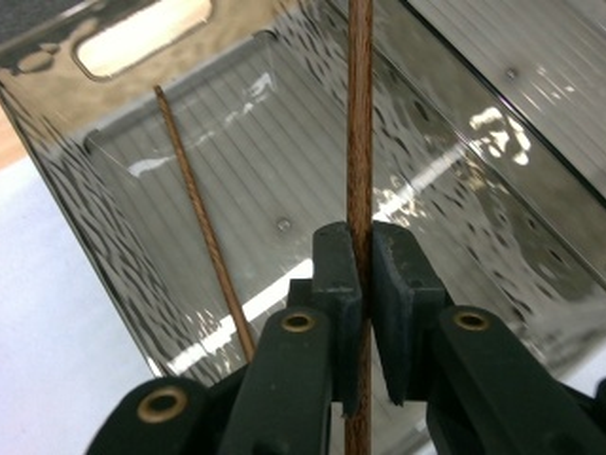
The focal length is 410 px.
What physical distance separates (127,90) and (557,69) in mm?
280

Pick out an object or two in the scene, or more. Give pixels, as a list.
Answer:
- thin brown chopstick (356,143)

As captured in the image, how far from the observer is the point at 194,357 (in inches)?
8.49

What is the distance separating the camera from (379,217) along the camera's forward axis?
0.24 meters

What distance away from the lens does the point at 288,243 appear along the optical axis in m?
0.24

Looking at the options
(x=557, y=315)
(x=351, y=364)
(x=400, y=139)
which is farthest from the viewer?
(x=400, y=139)

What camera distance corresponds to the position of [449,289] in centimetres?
22.2

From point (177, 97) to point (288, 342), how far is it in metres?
0.25

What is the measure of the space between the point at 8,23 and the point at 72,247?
1316 mm

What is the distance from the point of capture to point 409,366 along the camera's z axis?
75 mm

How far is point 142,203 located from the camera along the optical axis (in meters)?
0.26

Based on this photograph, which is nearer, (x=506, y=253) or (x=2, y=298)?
(x=506, y=253)

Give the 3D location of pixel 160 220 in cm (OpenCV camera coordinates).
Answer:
(-8.5, -0.4, 25.1)

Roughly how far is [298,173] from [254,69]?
84 mm

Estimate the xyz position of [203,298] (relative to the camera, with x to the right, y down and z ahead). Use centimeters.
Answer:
(-5.5, 4.0, 23.3)

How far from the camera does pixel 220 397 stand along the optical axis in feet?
0.21

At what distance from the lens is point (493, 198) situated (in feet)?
0.57
